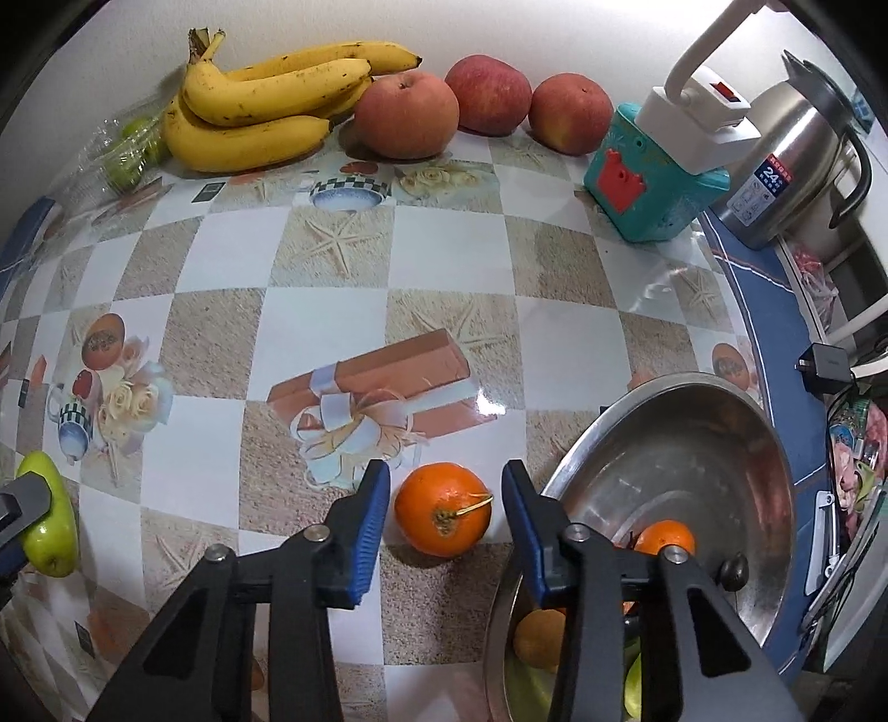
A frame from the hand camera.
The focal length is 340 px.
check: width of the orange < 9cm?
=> yes
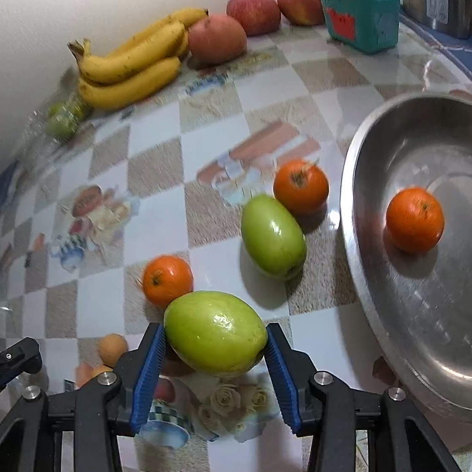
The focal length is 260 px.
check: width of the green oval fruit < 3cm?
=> no
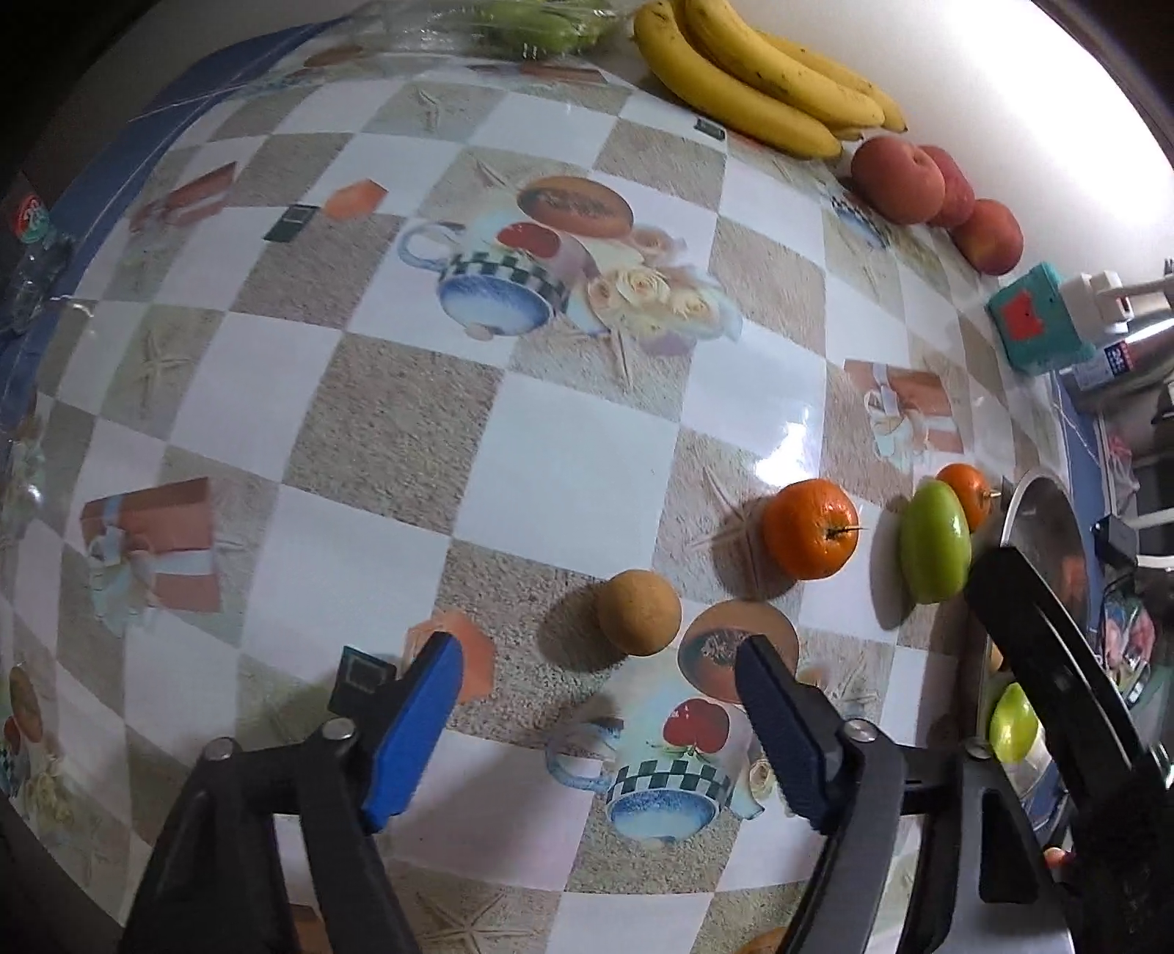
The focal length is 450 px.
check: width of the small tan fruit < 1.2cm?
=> no
